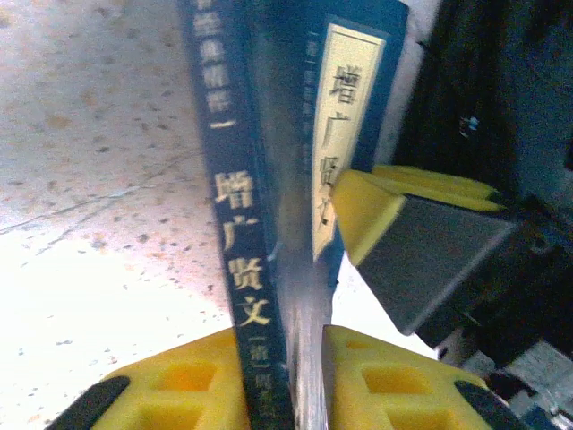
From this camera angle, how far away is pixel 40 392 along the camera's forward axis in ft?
0.393

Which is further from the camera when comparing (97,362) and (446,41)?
(446,41)

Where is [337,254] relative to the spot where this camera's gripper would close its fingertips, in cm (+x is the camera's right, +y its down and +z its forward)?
(2.6, -1.3, 9.4)

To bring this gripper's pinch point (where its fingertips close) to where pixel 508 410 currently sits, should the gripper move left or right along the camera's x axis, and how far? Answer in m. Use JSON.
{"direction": "right", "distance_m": 0.035}

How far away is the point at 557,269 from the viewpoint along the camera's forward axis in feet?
0.378

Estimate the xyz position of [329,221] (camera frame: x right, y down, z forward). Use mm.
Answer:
(20, 3, 165)

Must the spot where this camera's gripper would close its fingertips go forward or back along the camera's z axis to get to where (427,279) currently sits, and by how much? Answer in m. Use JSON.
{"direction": "forward", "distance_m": 0.032}

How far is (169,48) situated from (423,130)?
137 mm

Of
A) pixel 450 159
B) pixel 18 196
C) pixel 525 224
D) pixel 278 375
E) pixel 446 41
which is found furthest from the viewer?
pixel 450 159

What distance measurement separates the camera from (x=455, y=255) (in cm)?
11.8

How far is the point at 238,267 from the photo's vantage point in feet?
0.190

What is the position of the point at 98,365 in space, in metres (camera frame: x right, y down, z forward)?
(-0.071, 0.057, 0.130)

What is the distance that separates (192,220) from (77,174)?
42 mm

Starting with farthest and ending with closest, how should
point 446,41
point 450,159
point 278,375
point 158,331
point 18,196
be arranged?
point 450,159, point 446,41, point 158,331, point 18,196, point 278,375

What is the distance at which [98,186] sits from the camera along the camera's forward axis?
10.4 centimetres

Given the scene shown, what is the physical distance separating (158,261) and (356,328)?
18.1 cm

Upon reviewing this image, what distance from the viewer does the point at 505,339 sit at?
0.121 m

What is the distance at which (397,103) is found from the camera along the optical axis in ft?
0.584

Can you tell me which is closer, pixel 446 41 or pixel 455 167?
pixel 446 41

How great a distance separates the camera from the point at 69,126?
0.305 ft

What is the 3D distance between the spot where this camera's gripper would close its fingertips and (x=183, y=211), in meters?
0.062

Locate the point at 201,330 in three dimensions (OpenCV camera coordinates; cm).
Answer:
(-3.8, 5.2, 15.7)

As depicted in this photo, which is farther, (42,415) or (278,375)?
(42,415)

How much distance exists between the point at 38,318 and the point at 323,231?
0.368 feet

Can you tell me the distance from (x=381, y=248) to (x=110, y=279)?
0.097 meters

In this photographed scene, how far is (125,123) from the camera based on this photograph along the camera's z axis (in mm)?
101

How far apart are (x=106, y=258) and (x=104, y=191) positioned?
0.024 m
